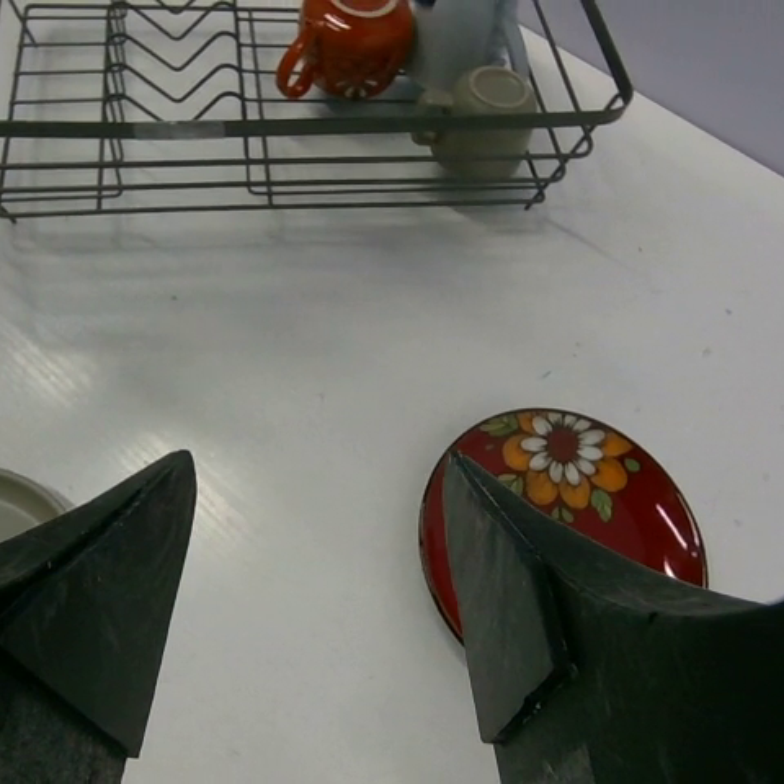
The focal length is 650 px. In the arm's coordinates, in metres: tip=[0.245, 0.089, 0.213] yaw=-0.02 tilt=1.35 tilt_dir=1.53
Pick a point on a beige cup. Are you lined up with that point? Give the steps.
Beige cup: at (492, 89)
Spot straight below the gripper: (298, 606)
Gap right in the picture ≈ 0.113 m
Gap up in the picture ≈ 0.309 m
Picture right, in the arm's axes = (cos(yaw), sin(yaw)) = (cos(-0.02), sin(-0.02)) = (1.000, -0.020)
Picture up, in the arm's axes = (-sin(yaw), cos(yaw)) = (0.020, 1.000)
Move = gap right × picture right + gap up × picture up = 0.113 × (1.000, -0.020) + 0.309 × (0.020, 1.000) = (0.119, 0.307) m
New position = tip + move = (0.245, 0.089) + (0.119, 0.307) = (0.364, 0.396) m
Length of the move = √(0.119² + 0.307²) = 0.329 m
Lined up (within 0.02 m)? 0.329 ≥ 0.02, so no
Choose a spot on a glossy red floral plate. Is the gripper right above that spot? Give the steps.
Glossy red floral plate: at (567, 464)
Spot straight below the gripper: (298, 606)
Gap right in the picture ≈ 0.155 m
Gap up in the picture ≈ 0.082 m
Picture right, in the arm's axes = (cos(yaw), sin(yaw)) = (cos(-0.02), sin(-0.02)) = (1.000, -0.020)
Picture up, in the arm's axes = (-sin(yaw), cos(yaw)) = (0.020, 1.000)
Move = gap right × picture right + gap up × picture up = 0.155 × (1.000, -0.020) + 0.082 × (0.020, 1.000) = (0.157, 0.079) m
New position = tip + move = (0.245, 0.089) + (0.157, 0.079) = (0.402, 0.168) m
Length of the move = √(0.157² + 0.079²) = 0.176 m
Lined up (within 0.02 m)? 0.176 ≥ 0.02, so no
